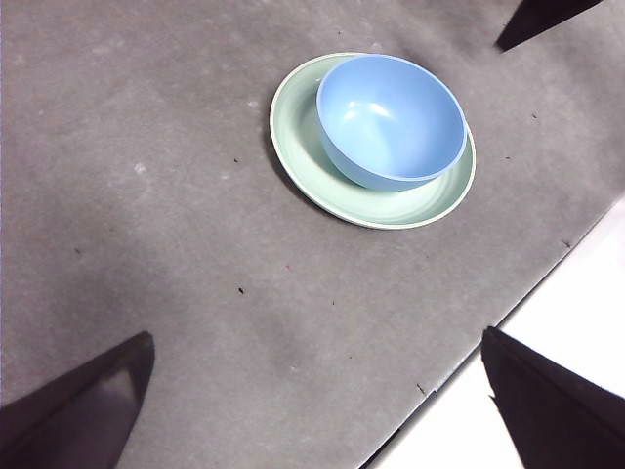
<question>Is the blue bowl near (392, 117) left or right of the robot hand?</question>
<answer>Right, no doubt.</answer>
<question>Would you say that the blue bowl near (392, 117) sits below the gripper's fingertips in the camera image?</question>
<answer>No.</answer>
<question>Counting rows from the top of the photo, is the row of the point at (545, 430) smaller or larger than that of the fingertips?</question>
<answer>The row number is larger for the point at (545, 430).</answer>
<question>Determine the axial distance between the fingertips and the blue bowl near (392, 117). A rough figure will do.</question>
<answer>35 cm forward.</answer>
